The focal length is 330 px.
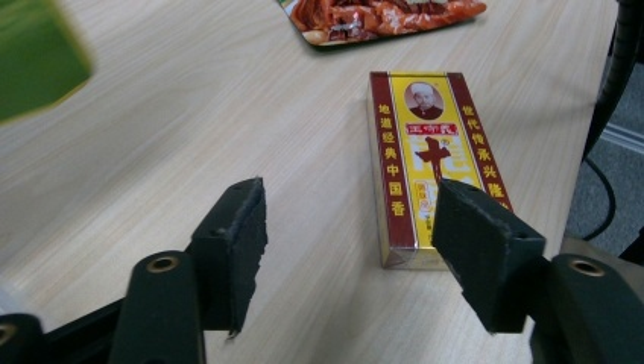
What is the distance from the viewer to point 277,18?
281 millimetres

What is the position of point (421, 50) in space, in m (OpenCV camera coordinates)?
(0.079, -0.103, 0.257)

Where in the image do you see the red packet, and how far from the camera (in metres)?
(380,17), 0.267 metres

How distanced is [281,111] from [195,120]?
0.056 meters

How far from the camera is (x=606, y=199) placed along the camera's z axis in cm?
92.0

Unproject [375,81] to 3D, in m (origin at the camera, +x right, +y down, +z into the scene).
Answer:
(0.034, -0.061, 0.199)

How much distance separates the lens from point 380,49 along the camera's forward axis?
25.7 cm

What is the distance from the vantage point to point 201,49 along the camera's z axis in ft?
0.839

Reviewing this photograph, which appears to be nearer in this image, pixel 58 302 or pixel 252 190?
pixel 252 190

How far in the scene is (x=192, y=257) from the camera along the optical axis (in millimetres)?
69

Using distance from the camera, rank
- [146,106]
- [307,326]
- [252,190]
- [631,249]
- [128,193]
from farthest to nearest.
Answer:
[631,249]
[146,106]
[128,193]
[307,326]
[252,190]

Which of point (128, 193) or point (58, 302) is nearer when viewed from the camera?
point (58, 302)

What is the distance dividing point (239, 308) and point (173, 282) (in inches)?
0.74

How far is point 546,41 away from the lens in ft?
0.876

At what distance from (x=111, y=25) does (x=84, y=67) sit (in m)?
0.210

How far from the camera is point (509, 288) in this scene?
0.235 feet

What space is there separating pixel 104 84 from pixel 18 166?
0.251 feet

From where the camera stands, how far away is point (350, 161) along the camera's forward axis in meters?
0.193

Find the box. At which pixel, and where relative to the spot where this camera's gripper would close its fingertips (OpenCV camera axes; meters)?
(426, 152), offset (0.043, -0.021, 0.054)
